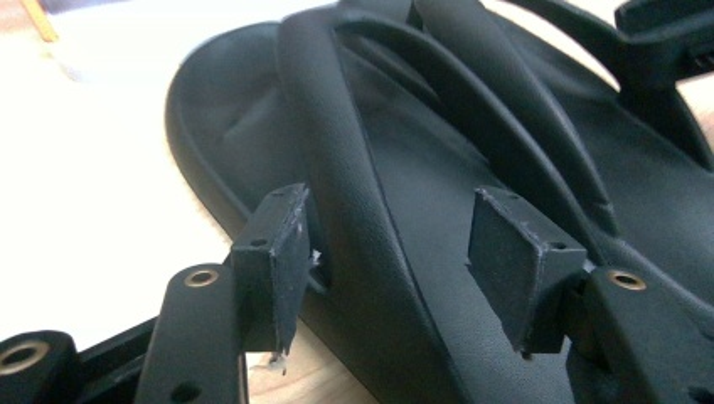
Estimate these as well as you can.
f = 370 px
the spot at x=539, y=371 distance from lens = 11.6 centimeters
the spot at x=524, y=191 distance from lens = 18.0 centimeters
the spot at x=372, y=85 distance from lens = 20.4 centimeters
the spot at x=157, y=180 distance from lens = 16.9 centimeters
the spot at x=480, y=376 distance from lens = 11.3 centimeters
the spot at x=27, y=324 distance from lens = 12.9 centimeters
